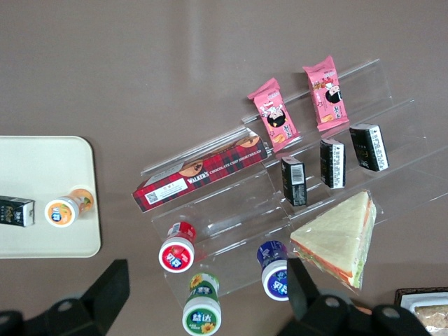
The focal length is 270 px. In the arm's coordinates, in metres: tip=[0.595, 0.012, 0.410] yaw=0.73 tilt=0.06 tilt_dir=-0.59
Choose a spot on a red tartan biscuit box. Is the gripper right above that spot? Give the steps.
Red tartan biscuit box: pixel (204, 177)
Spot straight below the gripper: (219, 165)
Gap right in the image ~ -0.027 m
Gap up in the image ~ -0.019 m
Image right, in the arm's axes = (cos(yaw), sin(yaw)) = (cos(0.73), sin(0.73)) = (0.745, 0.667)
Image up, in the arm's axes = (-sin(yaw), cos(yaw)) = (-0.667, 0.745)
Move = gap right * image right + gap up * image up = -0.027 * (0.745, 0.667) + (-0.019) * (-0.667, 0.745) = (-0.007, -0.032) m
Goal = tip + move = (0.595, 0.012) + (-0.007, -0.032) = (0.588, -0.020) m
Distance to move = sqrt((-0.007)**2 + (-0.032)**2) = 0.033 m
Lined up (within 0.02 m)? 0.033 >= 0.02, so no
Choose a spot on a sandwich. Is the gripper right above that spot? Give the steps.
Sandwich: pixel (339, 239)
Spot straight below the gripper: (219, 165)
Gap right in the image ~ 0.169 m
Gap up in the image ~ -0.090 m
Image right, in the arm's axes = (cos(yaw), sin(yaw)) = (cos(0.73), sin(0.73)) = (0.745, 0.667)
Image up, in the arm's axes = (-sin(yaw), cos(yaw)) = (-0.667, 0.745)
Move = gap right * image right + gap up * image up = 0.169 * (0.745, 0.667) + (-0.090) * (-0.667, 0.745) = (0.186, 0.046) m
Goal = tip + move = (0.595, 0.012) + (0.186, 0.046) = (0.781, 0.058) m
Distance to move = sqrt(0.186**2 + 0.046**2) = 0.192 m
Lined up (within 0.02 m)? 0.192 >= 0.02, so no
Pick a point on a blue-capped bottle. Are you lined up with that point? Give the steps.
Blue-capped bottle: pixel (274, 269)
Spot straight below the gripper: (219, 165)
Gap right in the image ~ 0.074 m
Gap up in the image ~ -0.123 m
Image right, in the arm's axes = (cos(yaw), sin(yaw)) = (cos(0.73), sin(0.73)) = (0.745, 0.667)
Image up, in the arm's axes = (-sin(yaw), cos(yaw)) = (-0.667, 0.745)
Move = gap right * image right + gap up * image up = 0.074 * (0.745, 0.667) + (-0.123) * (-0.667, 0.745) = (0.137, -0.042) m
Goal = tip + move = (0.595, 0.012) + (0.137, -0.042) = (0.732, -0.030) m
Distance to move = sqrt(0.137**2 + (-0.042)**2) = 0.143 m
Lined up (within 0.02 m)? 0.143 >= 0.02, so no
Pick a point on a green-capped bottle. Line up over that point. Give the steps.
Green-capped bottle: pixel (201, 308)
Spot straight below the gripper: (219, 165)
Gap right in the image ~ -0.026 m
Gap up in the image ~ -0.179 m
Image right, in the arm's axes = (cos(yaw), sin(yaw)) = (cos(0.73), sin(0.73)) = (0.745, 0.667)
Image up, in the arm's axes = (-sin(yaw), cos(yaw)) = (-0.667, 0.745)
Move = gap right * image right + gap up * image up = -0.026 * (0.745, 0.667) + (-0.179) * (-0.667, 0.745) = (0.100, -0.151) m
Goal = tip + move = (0.595, 0.012) + (0.100, -0.151) = (0.695, -0.139) m
Distance to move = sqrt(0.100**2 + (-0.151)**2) = 0.181 m
Lined up to begin with (within 0.02 m)? 0.181 >= 0.02, so no
